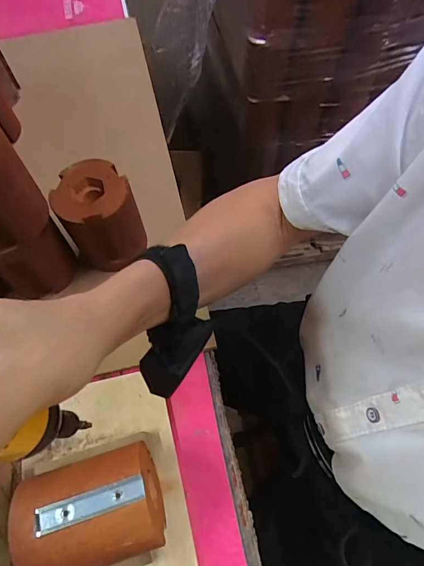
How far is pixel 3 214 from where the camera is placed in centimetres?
31.5

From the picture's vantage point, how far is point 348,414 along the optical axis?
1.052ft

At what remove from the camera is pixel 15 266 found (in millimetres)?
373

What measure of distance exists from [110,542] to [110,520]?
0.60 inches

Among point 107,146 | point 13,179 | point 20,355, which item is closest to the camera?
point 20,355

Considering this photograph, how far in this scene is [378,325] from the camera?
30.4cm

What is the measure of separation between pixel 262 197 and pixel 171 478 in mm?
271

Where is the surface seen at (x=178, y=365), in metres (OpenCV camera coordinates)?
(-0.025, 0.060, 0.277)

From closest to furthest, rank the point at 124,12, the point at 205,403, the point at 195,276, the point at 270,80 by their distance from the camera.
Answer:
the point at 195,276 < the point at 205,403 < the point at 124,12 < the point at 270,80

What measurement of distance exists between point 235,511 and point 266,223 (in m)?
0.262

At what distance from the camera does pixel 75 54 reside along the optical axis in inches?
22.93

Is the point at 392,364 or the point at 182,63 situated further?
the point at 182,63

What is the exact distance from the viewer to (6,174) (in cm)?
29.2

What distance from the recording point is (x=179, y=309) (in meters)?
0.265

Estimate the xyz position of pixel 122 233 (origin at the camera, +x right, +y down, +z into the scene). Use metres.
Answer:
(-0.092, -0.051, 0.395)

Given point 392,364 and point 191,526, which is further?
point 191,526

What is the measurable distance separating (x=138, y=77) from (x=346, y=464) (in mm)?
585

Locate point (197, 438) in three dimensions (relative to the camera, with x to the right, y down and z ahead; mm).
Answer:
(-14, 152, 373)

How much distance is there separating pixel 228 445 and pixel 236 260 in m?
0.192

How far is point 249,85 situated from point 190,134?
1.020ft

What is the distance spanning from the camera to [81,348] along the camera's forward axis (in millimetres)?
187

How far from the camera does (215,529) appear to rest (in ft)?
1.118

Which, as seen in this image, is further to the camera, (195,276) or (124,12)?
(124,12)
